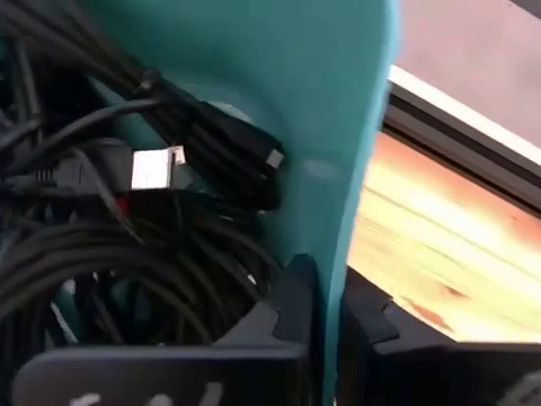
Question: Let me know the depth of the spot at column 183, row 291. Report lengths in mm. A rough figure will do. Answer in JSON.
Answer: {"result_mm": 137}

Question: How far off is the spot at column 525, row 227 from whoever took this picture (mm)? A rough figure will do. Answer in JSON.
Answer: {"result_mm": 211}

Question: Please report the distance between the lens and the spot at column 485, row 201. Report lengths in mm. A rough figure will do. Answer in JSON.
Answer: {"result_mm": 209}

